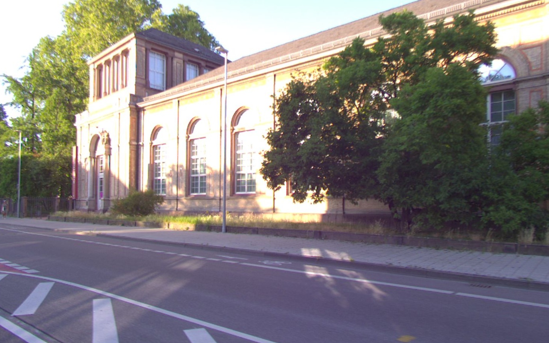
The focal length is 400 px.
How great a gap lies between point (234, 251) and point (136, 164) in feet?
79.5

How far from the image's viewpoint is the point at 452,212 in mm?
13089

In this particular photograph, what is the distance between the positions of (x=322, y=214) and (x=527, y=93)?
1097cm

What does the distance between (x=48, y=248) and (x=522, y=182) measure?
1555 centimetres

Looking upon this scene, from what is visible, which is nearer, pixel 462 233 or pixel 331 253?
pixel 331 253

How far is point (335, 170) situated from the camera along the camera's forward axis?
48.7 ft

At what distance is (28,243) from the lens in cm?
1585

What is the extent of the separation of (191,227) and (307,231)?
7.37 meters

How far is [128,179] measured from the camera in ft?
112

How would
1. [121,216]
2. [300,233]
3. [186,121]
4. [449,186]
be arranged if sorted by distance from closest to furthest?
[449,186]
[300,233]
[121,216]
[186,121]

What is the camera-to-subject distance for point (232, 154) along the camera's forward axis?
90.5 ft

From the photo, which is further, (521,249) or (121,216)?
(121,216)

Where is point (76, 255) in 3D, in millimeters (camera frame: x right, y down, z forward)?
(-6056, 2495, 11963)

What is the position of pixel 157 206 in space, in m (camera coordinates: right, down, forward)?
(-8.00, 2.33, 27.00)

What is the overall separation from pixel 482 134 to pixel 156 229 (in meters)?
17.1

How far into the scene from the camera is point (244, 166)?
27.0 m

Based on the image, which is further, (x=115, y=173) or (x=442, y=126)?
(x=115, y=173)

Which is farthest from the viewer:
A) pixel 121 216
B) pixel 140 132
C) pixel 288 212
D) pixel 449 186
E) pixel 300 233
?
pixel 140 132

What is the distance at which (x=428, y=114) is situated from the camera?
11105mm

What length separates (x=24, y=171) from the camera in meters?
42.6

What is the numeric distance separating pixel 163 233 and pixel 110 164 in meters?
20.1

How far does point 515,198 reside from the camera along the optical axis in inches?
455

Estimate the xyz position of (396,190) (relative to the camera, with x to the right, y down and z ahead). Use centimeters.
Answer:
(424, 66, 1378)
